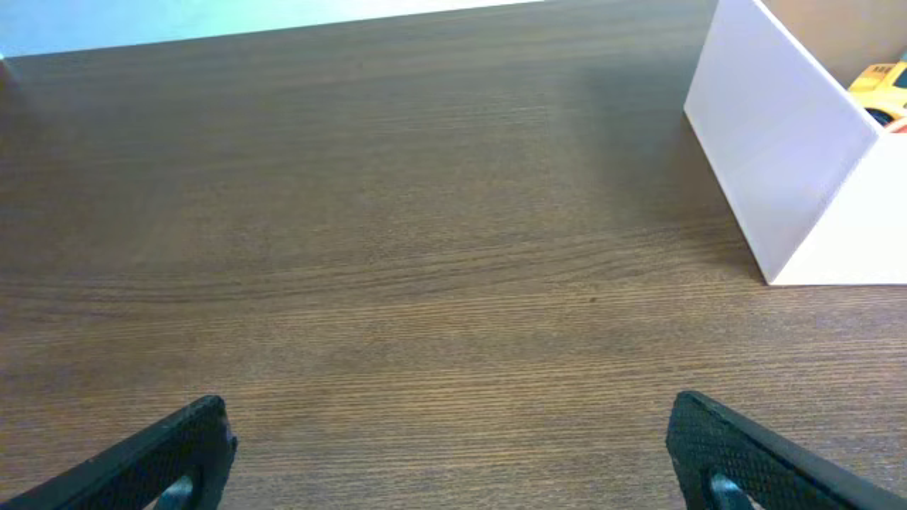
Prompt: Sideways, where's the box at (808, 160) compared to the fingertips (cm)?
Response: For the box at (808, 160): 17.8 cm to the right.

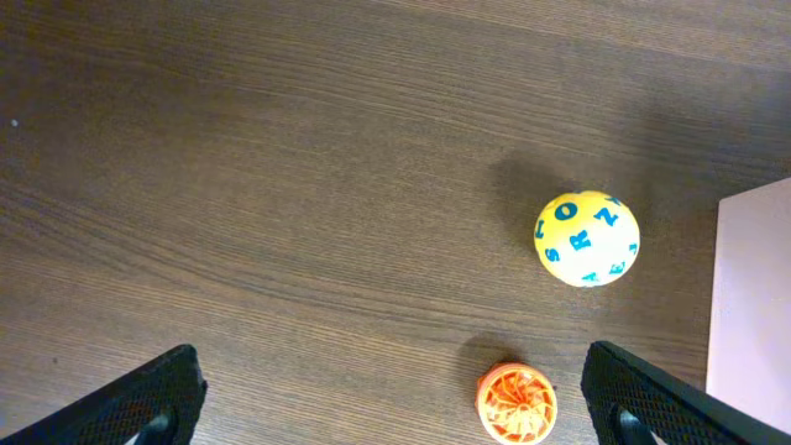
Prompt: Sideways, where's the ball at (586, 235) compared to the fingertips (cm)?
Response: For the ball at (586, 235): 11.8 cm to the right.

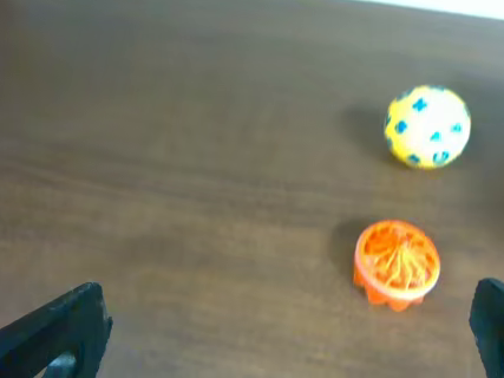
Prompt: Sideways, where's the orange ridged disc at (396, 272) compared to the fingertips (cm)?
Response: For the orange ridged disc at (396, 272): 6.2 cm to the right.

